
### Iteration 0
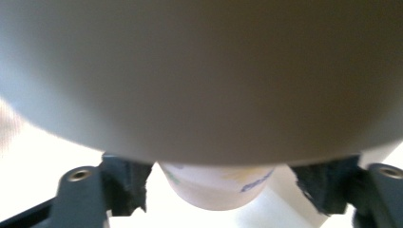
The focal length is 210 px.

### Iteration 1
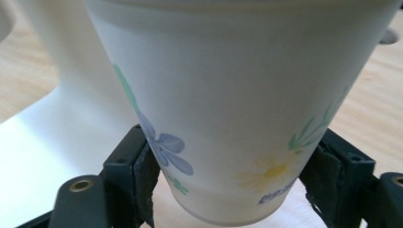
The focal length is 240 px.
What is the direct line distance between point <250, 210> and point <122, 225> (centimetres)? Roughly 4 cm.
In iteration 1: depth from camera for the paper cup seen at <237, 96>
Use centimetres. I'd estimate 4 cm.
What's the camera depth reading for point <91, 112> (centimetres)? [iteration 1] Point <91, 112> sits about 19 cm away.
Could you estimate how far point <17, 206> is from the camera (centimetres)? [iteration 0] The camera is 19 cm from point <17, 206>.
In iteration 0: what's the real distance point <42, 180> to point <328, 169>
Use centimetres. The distance is about 26 cm.
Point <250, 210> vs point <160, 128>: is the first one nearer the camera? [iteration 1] nope
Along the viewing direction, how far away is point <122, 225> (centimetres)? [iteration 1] That's 7 cm.
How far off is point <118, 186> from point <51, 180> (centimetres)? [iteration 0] It comes to 19 cm.
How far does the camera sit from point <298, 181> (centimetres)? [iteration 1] Estimated at 16 cm.
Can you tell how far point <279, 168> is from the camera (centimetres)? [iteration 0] 21 cm.
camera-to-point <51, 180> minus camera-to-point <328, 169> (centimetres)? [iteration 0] Point <51, 180> is 14 cm farther back.
